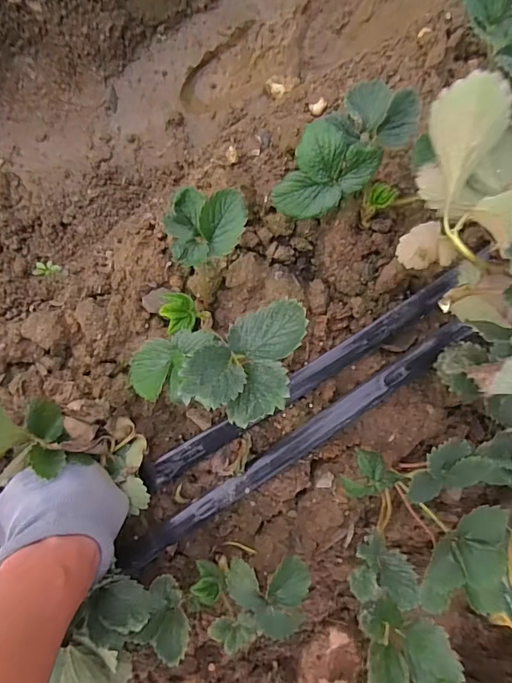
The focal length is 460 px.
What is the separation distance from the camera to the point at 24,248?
2.232 ft

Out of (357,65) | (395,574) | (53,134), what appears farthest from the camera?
(53,134)

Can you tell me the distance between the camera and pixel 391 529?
1.754ft

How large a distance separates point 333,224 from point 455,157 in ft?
0.557

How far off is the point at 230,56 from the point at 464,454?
2.324 ft

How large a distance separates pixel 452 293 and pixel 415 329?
157mm

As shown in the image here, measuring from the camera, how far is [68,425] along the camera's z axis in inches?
14.94

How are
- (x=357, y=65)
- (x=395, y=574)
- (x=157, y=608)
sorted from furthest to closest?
1. (x=357, y=65)
2. (x=157, y=608)
3. (x=395, y=574)

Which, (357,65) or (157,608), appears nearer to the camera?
(157,608)

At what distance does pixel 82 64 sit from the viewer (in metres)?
0.681

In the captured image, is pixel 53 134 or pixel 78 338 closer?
pixel 78 338

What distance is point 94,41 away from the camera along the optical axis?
666 millimetres

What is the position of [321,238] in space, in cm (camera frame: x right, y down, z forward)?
(6.1, -9.6, 42.3)

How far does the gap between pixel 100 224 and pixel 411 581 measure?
1.841ft

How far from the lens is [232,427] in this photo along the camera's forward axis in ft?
1.339

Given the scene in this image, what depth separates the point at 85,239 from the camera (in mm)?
633

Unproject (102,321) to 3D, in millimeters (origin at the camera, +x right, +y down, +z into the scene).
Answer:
(-139, -18, 413)

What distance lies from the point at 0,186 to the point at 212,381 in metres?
0.613

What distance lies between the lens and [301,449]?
40.7 centimetres

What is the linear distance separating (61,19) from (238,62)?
267mm

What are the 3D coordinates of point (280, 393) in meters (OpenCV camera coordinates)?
(0.016, 0.034, 0.296)

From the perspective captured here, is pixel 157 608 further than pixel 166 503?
No

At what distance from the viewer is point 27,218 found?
28.10 inches
